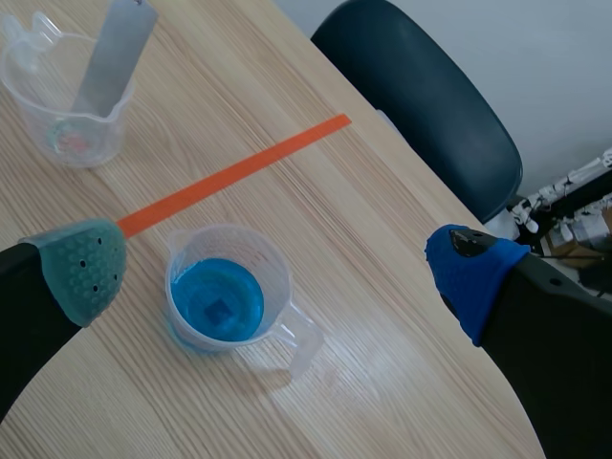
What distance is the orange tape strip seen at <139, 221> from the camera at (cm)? 35.4
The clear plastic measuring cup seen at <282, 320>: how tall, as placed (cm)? 8.4
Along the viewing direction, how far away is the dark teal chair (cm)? 62.3
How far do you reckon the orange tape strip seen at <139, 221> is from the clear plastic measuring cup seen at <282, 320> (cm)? 16.7
